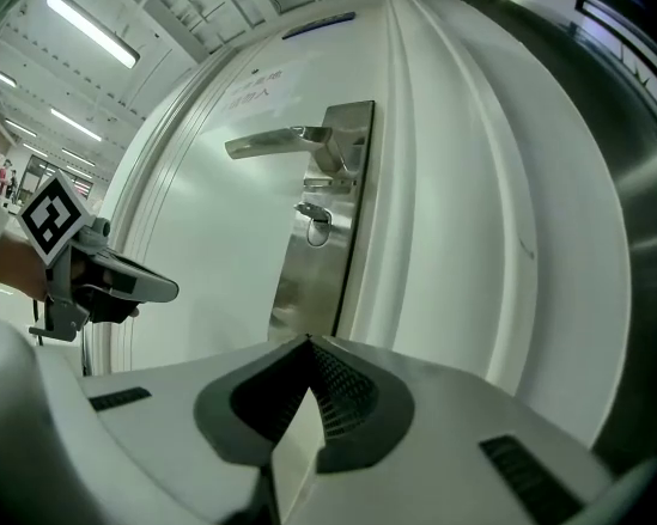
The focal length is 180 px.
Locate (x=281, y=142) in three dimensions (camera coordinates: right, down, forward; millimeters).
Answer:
(-45, -119, 155)

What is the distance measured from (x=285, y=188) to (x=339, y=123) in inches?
4.74

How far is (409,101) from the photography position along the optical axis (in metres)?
0.159

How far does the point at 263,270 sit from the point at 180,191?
33.9 centimetres

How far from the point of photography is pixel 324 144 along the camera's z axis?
147 mm

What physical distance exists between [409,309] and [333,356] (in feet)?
0.226

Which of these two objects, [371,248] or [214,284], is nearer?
[371,248]

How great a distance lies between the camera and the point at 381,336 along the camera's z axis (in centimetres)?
13.1

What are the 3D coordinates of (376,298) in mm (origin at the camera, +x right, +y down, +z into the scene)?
(38, 28, 140)

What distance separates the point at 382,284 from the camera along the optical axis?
0.140m

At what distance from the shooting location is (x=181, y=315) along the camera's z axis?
9.63 inches

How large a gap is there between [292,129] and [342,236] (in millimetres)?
115

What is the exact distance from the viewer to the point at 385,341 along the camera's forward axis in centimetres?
12.9

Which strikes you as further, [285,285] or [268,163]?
[268,163]

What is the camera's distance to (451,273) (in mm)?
114

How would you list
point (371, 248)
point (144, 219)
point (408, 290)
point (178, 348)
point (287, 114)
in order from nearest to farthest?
1. point (408, 290)
2. point (371, 248)
3. point (178, 348)
4. point (287, 114)
5. point (144, 219)

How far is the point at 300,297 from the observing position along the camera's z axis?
7.15 inches

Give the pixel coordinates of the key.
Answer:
[311, 211]
